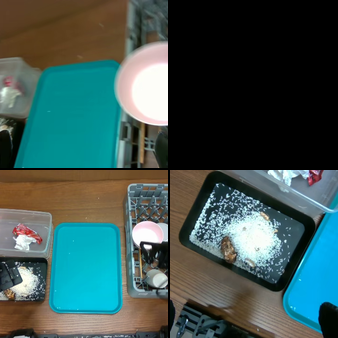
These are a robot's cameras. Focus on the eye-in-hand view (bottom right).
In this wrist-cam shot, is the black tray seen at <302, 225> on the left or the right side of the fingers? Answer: right
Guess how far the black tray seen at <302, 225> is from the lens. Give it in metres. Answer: 0.369
